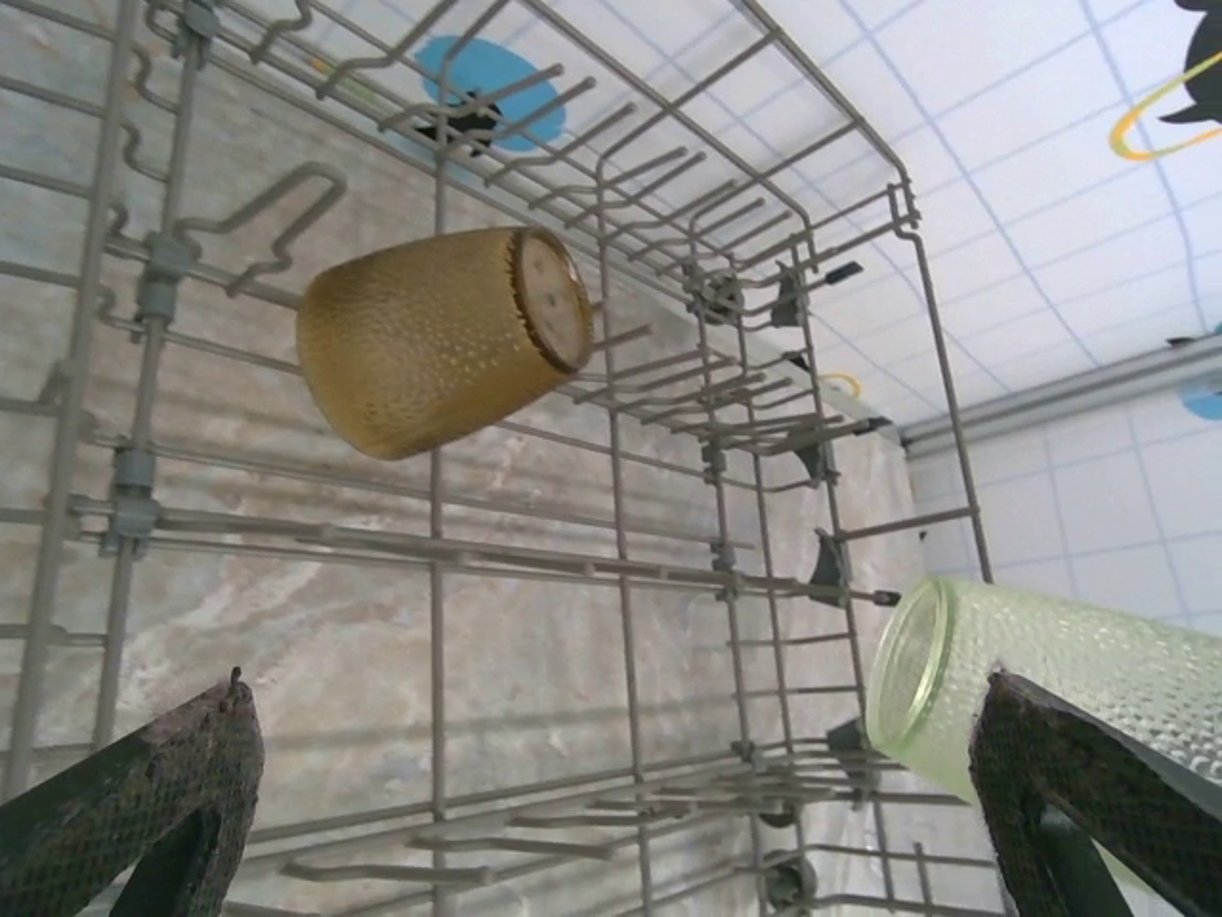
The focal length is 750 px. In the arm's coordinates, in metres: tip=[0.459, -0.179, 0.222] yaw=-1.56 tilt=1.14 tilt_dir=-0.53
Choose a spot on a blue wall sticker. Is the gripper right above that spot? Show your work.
Blue wall sticker: at (485, 65)
Where the gripper would land: (107, 761)
Error right in the image ≈ 0.084 m
Error up in the image ≈ 0.340 m
Image right, in the arm's axes = (cos(yaw), sin(yaw)) = (cos(-1.56), sin(-1.56)) = (0.011, -1.000)
Image up, in the arm's axes = (-sin(yaw), cos(yaw)) = (1.000, 0.011)
Move = error right × image right + error up × image up = 0.084 × (0.011, -1.000) + 0.340 × (1.000, 0.011) = (0.341, -0.080) m
New position = tip + move = (0.459, -0.179) + (0.341, -0.080) = (0.800, -0.259) m
Distance to move = √(0.341² + (-0.080)²) = 0.350 m
Lined up (within 0.02 m)? 0.350 ≥ 0.02, so no
